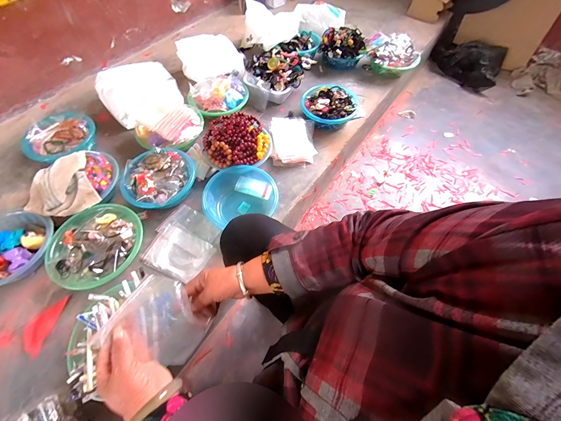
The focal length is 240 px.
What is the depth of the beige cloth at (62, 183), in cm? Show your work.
Endpoints: (23, 209), (92, 186)
Real size ~ 21.6 cm
Size in the image = sqrt((92 - 23)**2 + (209 - 186)**2) = 73 px
Depth = focal length * real size / size in the image = 240 * 21.6 / 73 = 71.0 cm
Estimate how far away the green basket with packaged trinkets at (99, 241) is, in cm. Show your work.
Endpoints: (47, 248), (140, 248)
Real size ~ 25.9 cm
Size in the image = 140 - 47 = 93 px
Depth = focal length * real size / size in the image = 240 * 25.9 / 93 = 66.8 cm
